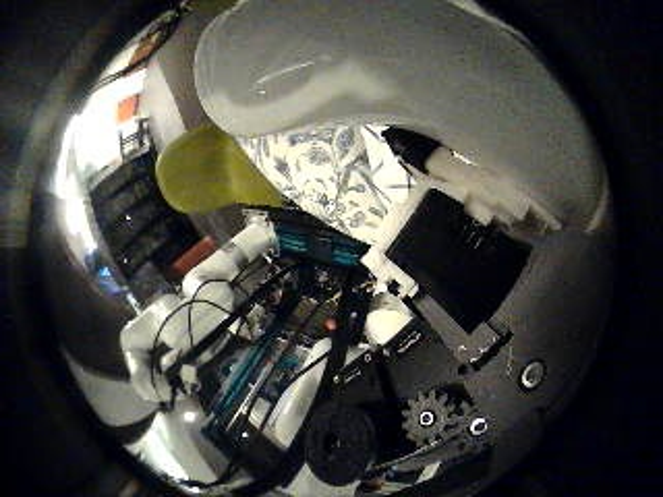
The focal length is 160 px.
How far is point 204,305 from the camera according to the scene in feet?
0.971

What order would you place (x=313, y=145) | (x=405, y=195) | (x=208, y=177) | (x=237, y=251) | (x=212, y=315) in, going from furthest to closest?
(x=208, y=177), (x=237, y=251), (x=212, y=315), (x=313, y=145), (x=405, y=195)

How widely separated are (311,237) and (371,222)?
0.219m

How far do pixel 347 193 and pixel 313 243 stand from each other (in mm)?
233

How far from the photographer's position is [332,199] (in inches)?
11.66

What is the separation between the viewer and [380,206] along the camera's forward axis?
0.267m

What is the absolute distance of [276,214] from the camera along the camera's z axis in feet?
1.544

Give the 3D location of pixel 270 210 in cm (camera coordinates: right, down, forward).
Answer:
(-18.9, -11.0, 48.8)

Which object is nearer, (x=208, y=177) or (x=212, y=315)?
(x=212, y=315)

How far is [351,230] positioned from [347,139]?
17.2 centimetres

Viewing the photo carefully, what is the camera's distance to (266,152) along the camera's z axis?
28.5 cm

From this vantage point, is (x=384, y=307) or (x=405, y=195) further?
(x=384, y=307)

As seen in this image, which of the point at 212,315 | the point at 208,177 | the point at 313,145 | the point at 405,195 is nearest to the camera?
the point at 405,195

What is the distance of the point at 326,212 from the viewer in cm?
31.8

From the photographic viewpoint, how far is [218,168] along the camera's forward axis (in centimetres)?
70.6

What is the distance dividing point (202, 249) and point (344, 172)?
9.465ft

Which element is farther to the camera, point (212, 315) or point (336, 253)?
point (336, 253)

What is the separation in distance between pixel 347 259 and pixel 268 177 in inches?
12.18

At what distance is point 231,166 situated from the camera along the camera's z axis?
2.483 ft

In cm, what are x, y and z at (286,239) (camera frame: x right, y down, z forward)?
(-14.0, -1.7, 51.9)

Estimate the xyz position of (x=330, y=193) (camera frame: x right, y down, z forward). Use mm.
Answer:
(3, -95, 290)

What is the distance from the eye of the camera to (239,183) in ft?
2.731

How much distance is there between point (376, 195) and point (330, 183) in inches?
3.33
